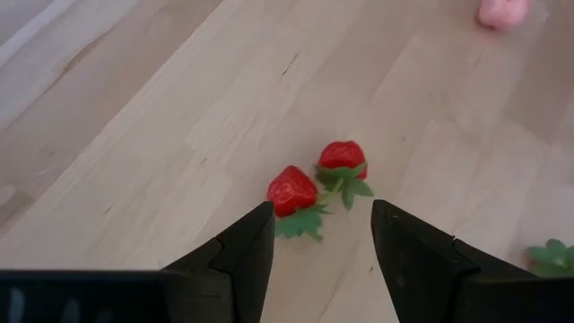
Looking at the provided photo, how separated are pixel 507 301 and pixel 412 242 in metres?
0.031

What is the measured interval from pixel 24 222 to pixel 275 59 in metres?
0.191

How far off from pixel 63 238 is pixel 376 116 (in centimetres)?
21.9

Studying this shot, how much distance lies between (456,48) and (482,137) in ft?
0.261

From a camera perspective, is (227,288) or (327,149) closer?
(227,288)

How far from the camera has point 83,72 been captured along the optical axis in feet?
0.643

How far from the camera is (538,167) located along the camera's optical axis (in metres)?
0.224

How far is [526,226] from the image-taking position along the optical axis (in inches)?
8.31

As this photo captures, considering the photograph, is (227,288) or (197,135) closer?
(227,288)

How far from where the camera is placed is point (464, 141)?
22.1 cm

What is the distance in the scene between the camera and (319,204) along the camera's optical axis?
174 millimetres

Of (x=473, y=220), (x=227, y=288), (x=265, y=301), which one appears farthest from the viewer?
(x=473, y=220)

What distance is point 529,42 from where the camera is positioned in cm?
25.3

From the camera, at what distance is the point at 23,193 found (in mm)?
173

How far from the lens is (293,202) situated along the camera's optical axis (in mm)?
169

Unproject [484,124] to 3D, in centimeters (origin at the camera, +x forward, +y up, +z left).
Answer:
(22.7, 3.2, -15.4)

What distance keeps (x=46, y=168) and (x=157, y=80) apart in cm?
8.8

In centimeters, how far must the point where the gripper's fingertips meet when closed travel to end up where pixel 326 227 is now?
8.7

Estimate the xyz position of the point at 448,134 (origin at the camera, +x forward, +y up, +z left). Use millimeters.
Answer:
(221, 24, -122)

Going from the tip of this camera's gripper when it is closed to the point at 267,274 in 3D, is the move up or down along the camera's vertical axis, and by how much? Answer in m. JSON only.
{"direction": "down", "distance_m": 0.018}

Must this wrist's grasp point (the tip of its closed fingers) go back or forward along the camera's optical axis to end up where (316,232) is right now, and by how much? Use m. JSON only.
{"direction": "forward", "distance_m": 0.061}

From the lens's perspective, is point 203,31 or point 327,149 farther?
point 203,31

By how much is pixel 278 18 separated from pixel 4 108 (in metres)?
0.195

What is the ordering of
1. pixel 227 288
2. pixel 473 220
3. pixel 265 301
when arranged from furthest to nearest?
1. pixel 473 220
2. pixel 265 301
3. pixel 227 288

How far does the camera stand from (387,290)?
0.265 feet

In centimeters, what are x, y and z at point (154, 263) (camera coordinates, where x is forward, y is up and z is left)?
(17.4, -5.9, 8.1)

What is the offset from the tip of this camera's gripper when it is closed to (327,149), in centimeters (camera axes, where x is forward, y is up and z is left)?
(7.4, 2.9, -1.4)
